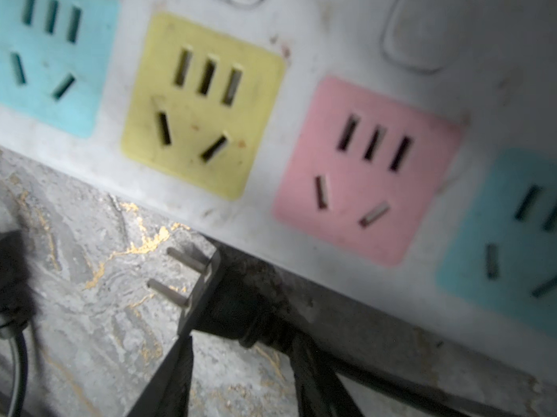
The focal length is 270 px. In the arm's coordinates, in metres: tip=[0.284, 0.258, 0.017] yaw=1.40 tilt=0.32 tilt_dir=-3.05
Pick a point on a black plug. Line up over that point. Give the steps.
Black plug: pixel (226, 293)
Where the gripper would land: (246, 350)
Offset right in the image ≈ -0.008 m
Offset up in the image ≈ 0.021 m
Image right, in the arm's axes = (cos(yaw), sin(yaw)) = (cos(1.40), sin(1.40)) = (0.170, 0.985)
Image up, in the arm's axes = (-sin(yaw), cos(yaw)) = (-0.985, 0.170)
Move = offset right · image right + offset up · image up = -0.008 · (0.170, 0.985) + 0.021 · (-0.985, 0.170) = (-0.022, -0.004) m
Goal = tip + move = (0.284, 0.258) + (-0.022, -0.004) = (0.262, 0.254) m
Length of the move = √((-0.022)² + (-0.004)²) = 0.022 m
Lined up to begin with (within 0.02 m)? 0.022 ≥ 0.02, so no
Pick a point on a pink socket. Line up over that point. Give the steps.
Pink socket: pixel (366, 168)
Where the gripper would land: (246, 350)
Offset right in the image ≈ 0.029 m
Offset up in the image ≈ 0.062 m
Image right, in the arm's axes = (cos(yaw), sin(yaw)) = (cos(1.40), sin(1.40)) = (0.170, 0.985)
Image up, in the arm's axes = (-sin(yaw), cos(yaw)) = (-0.985, 0.170)
Move = offset right · image right + offset up · image up = 0.029 · (0.170, 0.985) + 0.062 · (-0.985, 0.170) = (-0.056, 0.039) m
Goal = tip + move = (0.284, 0.258) + (-0.056, 0.039) = (0.228, 0.297) m
Length of the move = √((-0.056)² + 0.039²) = 0.068 m
Lined up to begin with (within 0.02 m)? 0.068 ≥ 0.02, so no
